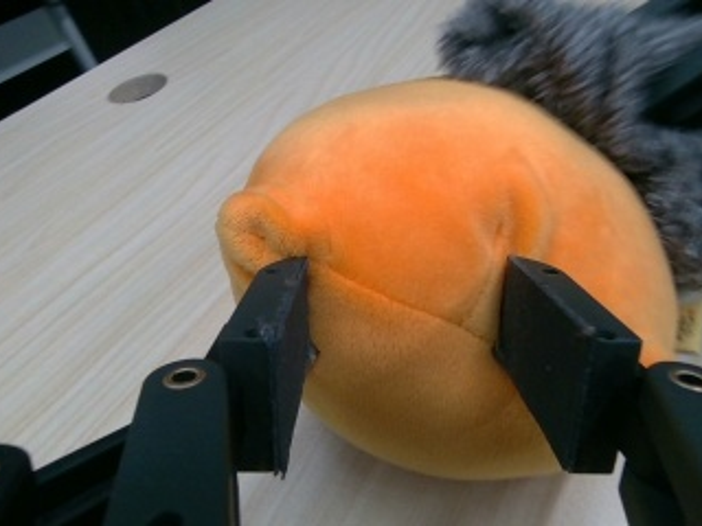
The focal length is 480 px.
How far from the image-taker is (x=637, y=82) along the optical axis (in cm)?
13.0

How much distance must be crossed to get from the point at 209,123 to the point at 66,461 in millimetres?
308

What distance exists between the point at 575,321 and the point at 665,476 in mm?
23

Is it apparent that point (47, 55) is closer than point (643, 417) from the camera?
No

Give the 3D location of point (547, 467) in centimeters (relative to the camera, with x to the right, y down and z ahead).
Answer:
(4.3, 4.5, 10.2)

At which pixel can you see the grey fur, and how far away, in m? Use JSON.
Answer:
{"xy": [610, 121], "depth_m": 0.132}

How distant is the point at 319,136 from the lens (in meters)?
0.110

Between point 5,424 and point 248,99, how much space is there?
252mm

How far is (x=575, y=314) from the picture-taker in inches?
2.88

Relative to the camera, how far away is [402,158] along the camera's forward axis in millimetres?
102

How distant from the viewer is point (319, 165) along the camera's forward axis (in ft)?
0.345

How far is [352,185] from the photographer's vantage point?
0.101 m

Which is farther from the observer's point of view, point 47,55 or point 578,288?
point 47,55

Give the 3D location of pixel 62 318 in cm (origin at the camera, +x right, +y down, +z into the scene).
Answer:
(-13.8, 2.7, 23.1)

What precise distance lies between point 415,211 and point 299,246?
25mm

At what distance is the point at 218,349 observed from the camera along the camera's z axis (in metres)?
0.071

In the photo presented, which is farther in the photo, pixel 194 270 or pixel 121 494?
pixel 194 270

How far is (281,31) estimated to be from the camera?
1.410ft

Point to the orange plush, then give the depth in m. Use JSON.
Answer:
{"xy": [426, 220], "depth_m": 0.098}
